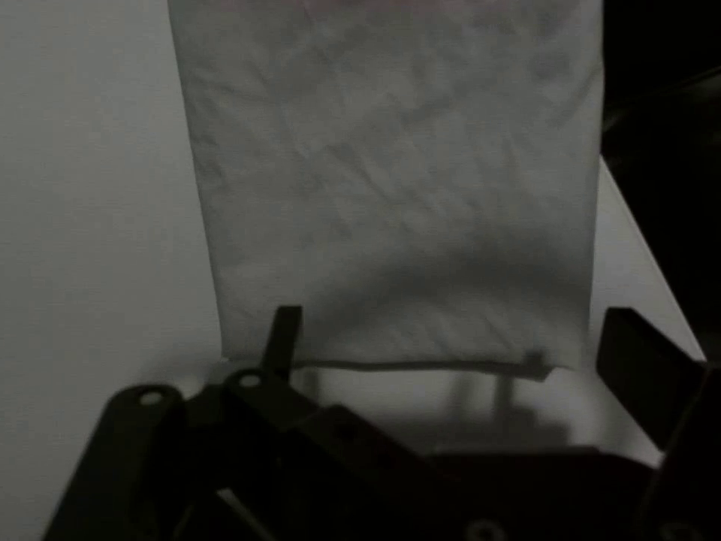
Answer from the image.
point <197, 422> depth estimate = 4.3 inches.
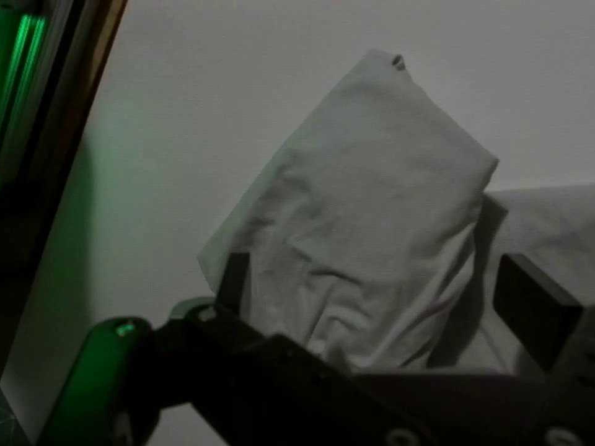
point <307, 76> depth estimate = 10.9 inches.
